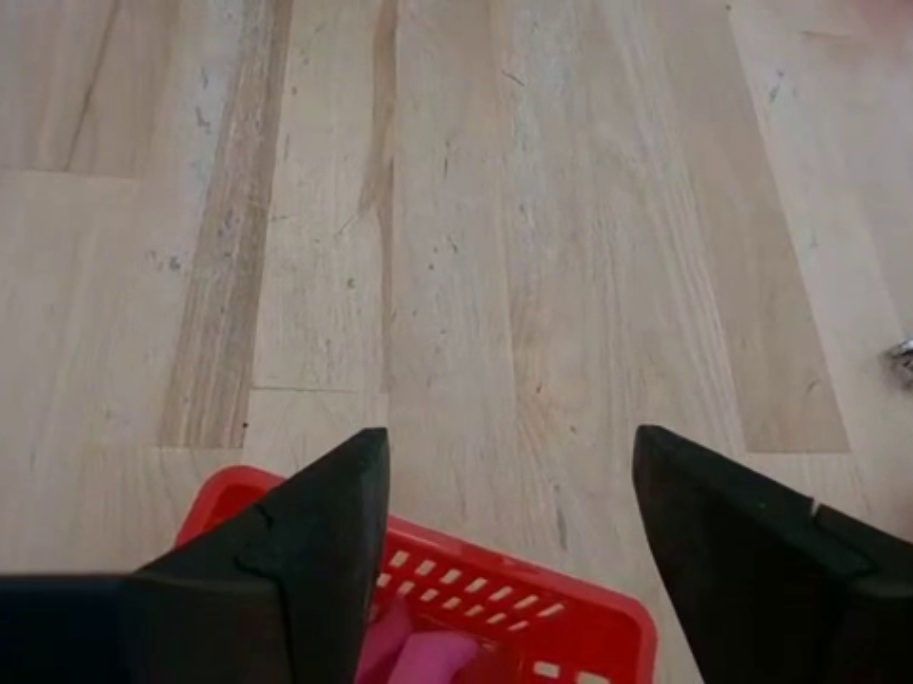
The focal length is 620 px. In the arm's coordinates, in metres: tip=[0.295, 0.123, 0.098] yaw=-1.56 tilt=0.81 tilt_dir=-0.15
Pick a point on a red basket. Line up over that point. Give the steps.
Red basket: pixel (409, 569)
Spot straight below the gripper: (433, 533)
Offset right in the image ≈ -0.011 m
Offset up in the image ≈ -0.014 m
Image right, in the arm's axes = (cos(yaw), sin(yaw)) = (cos(-1.56), sin(-1.56)) = (0.011, -1.000)
Image up, in the arm's axes = (-sin(yaw), cos(yaw)) = (1.000, 0.011)
Move = offset right × image right + offset up × image up = -0.011 × (0.011, -1.000) + (-0.014) × (1.000, 0.011) = (-0.014, 0.011) m
New position = tip + move = (0.295, 0.123) + (-0.014, 0.011) = (0.281, 0.134) m
Length of the move = √((-0.014)² + 0.011²) = 0.018 m
Lined up before the move (within 0.02 m)? 0.018 < 0.02, so yes
